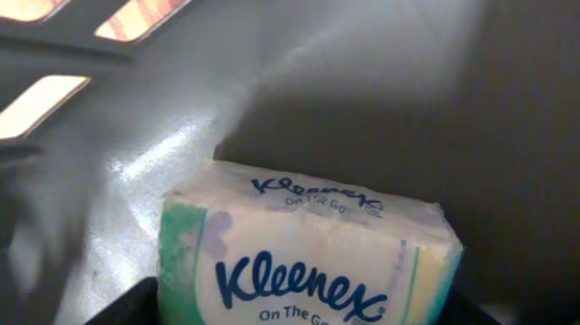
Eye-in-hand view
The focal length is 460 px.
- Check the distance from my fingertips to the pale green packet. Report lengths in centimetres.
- 2.9 centimeters
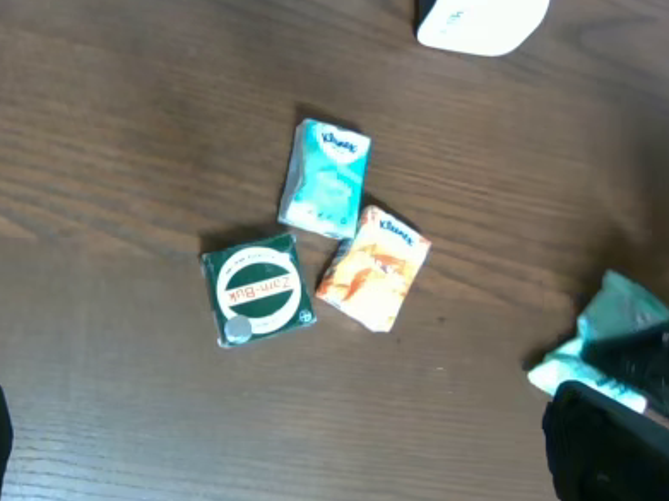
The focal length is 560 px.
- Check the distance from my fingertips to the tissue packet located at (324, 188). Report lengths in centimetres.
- 28.7 centimeters
